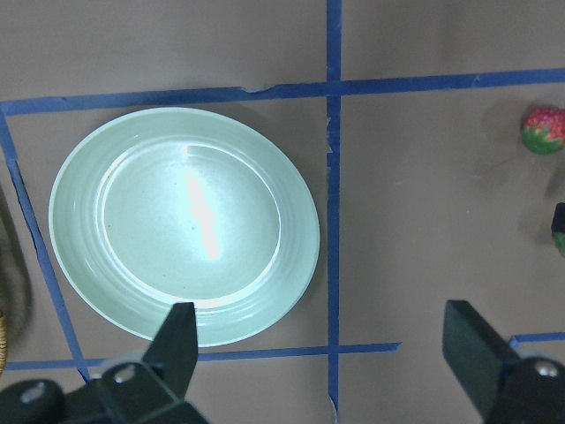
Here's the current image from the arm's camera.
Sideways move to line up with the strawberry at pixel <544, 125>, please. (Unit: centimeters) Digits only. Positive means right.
15.7
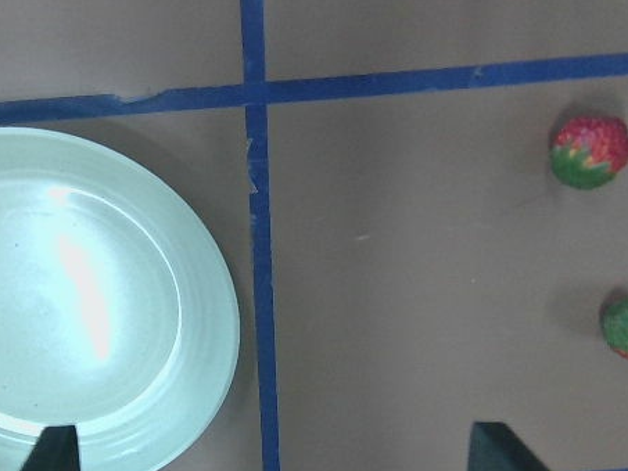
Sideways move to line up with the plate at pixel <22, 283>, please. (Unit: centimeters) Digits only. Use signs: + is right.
-11.6
